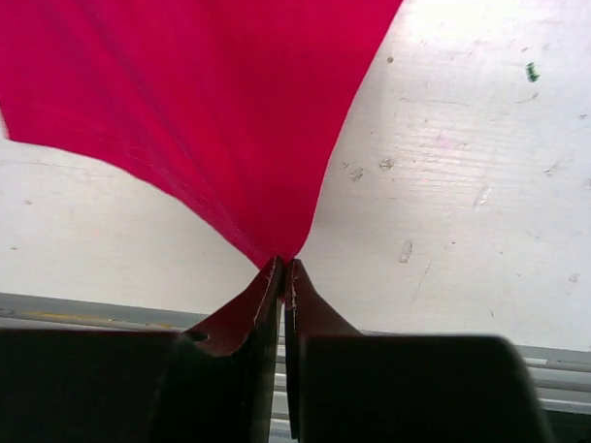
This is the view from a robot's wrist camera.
Query: How much is the distance from the spot at column 425, row 300 to the spot at column 467, row 219 (m)? Answer in JSON.
Result: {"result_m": 0.055}
Query: Which is nearer in depth, the spot at column 467, row 219 or the spot at column 369, row 349? Answer in JSON.
Result: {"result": "spot at column 369, row 349"}
Query: Could you figure out which of the spot at column 26, row 320 and the spot at column 322, row 171 is farther away? Answer in JSON.
Result: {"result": "spot at column 26, row 320"}
Query: Out of the spot at column 425, row 300 and the spot at column 174, row 71, which one is the farther away? Answer in JSON.
Result: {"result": "spot at column 425, row 300"}
Query: Say the depth of the spot at column 530, row 228. In m, please. Answer in JSON.
Result: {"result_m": 0.194}
Query: I need the actual distance from the spot at column 369, row 349 to the spot at column 174, row 71, not the on-screen one. In m, please. Answer in JSON.
Result: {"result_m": 0.175}
Query: Using depth, how far is the spot at column 322, row 171 from the spot at column 26, row 320 (m)? Answer in JSON.
Result: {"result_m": 0.238}
